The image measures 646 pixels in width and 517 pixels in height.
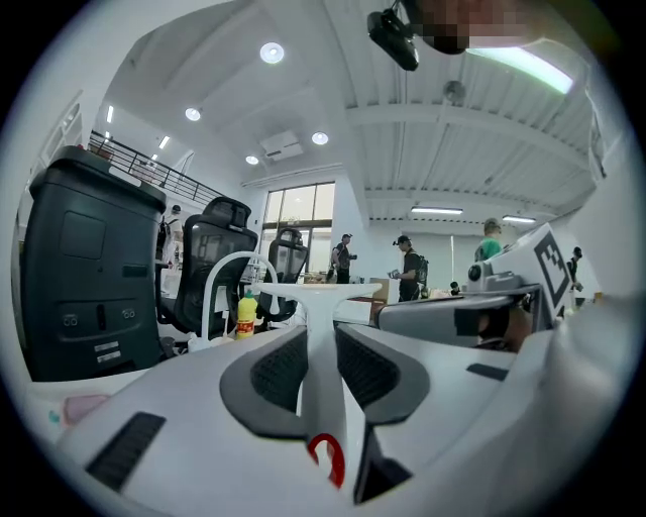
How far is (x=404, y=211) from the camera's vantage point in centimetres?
367.4

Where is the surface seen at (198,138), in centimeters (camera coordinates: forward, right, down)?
(341.9, -398.4, -376.2)

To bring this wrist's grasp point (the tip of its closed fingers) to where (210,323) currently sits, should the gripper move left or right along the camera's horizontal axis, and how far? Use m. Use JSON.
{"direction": "left", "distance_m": 0.606}

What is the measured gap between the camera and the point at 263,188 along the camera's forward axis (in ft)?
20.072

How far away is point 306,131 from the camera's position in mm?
3636

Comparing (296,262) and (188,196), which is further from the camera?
(188,196)

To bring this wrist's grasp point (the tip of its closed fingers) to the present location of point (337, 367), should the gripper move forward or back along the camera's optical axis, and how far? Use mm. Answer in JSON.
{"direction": "back", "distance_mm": 19}

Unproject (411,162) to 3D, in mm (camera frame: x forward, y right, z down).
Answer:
(1994, 1444, -1465)

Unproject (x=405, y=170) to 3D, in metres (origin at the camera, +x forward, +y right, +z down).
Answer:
(2.216, 1.450, -1.437)

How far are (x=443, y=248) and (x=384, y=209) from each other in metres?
2.499

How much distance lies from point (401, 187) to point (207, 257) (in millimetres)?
3327

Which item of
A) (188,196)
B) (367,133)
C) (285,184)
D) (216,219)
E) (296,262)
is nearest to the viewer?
(216,219)

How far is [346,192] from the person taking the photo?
4.887 meters

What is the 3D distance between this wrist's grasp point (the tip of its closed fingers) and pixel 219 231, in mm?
857

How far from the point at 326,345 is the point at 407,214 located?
15.097 ft

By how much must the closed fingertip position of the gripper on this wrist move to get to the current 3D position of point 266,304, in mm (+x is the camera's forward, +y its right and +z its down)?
(983, -417, 333)

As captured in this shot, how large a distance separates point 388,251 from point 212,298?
4510mm

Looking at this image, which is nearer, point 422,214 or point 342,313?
point 342,313

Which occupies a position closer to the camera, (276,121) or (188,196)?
(276,121)

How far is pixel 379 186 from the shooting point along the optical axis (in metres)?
2.843

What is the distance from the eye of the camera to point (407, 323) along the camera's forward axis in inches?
3.55

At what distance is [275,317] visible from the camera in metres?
1.172

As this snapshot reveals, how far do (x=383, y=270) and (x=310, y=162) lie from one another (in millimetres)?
4274

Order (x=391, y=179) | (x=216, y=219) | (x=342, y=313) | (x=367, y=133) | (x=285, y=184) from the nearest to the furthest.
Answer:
(x=216, y=219) → (x=342, y=313) → (x=367, y=133) → (x=391, y=179) → (x=285, y=184)

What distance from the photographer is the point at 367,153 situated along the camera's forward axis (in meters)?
2.031

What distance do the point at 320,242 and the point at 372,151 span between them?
3574 mm

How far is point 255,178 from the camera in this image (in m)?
5.592
